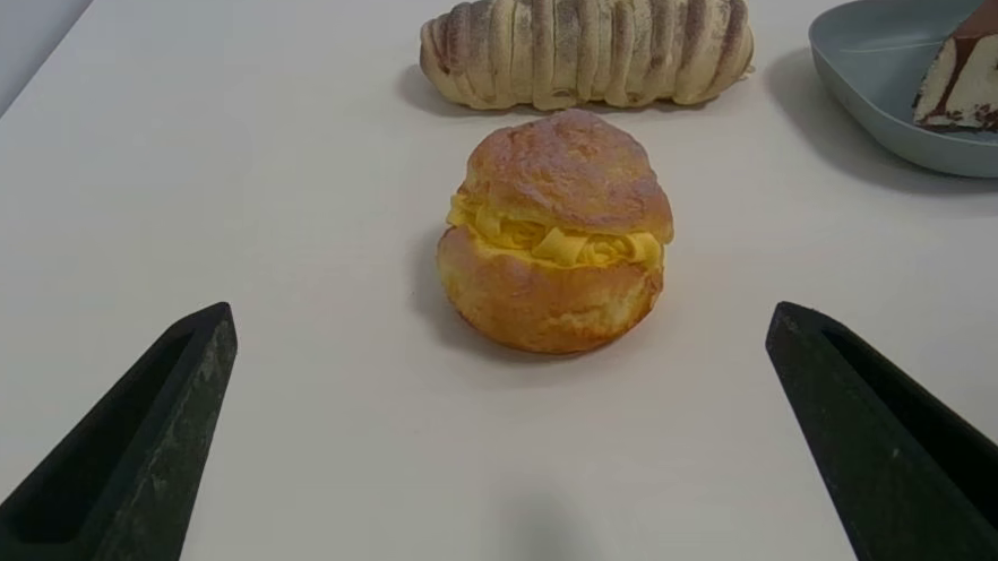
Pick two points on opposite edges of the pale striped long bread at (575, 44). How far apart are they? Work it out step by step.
Actual span ~ 14.7 cm
Edges: (421, 50), (752, 38)
Span in pixels = sqrt((752 - 421)**2 + (50 - 38)**2) = 331 px
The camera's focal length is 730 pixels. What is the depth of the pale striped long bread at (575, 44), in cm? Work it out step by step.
Distance = focal length * actual span / span in pixels = 730 * 14.7 / 331 = 32.4 cm
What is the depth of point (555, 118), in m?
0.23
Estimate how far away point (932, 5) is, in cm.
33.6
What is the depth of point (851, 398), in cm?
9.8
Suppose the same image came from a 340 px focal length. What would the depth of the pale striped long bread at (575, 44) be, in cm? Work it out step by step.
Distance = focal length * actual span / span in pixels = 340 * 14.7 / 331 = 15.1 cm
